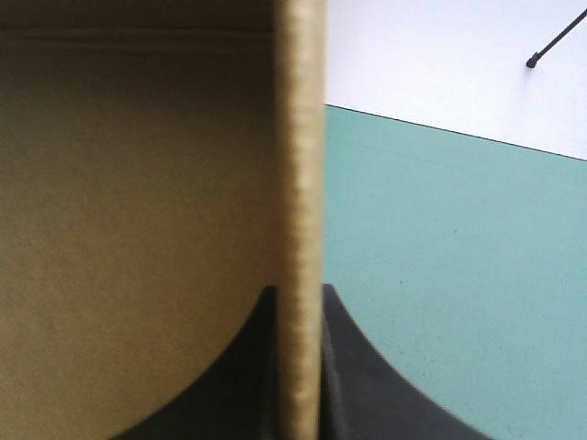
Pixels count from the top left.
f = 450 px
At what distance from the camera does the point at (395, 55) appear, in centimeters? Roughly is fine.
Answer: 163 cm
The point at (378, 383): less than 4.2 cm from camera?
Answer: no
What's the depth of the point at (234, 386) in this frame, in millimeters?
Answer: 74 mm
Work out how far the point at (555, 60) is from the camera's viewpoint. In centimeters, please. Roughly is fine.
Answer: 165 cm
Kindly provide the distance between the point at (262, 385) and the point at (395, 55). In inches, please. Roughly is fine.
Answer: 66 in
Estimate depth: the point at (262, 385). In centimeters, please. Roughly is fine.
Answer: 7 cm
